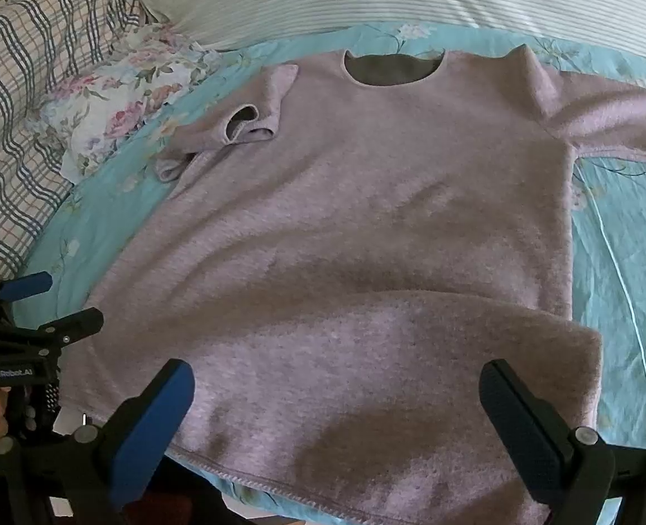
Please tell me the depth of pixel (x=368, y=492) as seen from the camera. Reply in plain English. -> Roughly 168 millimetres from the viewpoint.
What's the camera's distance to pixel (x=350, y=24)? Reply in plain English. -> Pixel (x=350, y=24) sits about 555 millimetres away.
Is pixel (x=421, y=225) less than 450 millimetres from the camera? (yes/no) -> Yes.
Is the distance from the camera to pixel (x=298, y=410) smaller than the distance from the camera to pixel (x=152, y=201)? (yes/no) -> Yes.
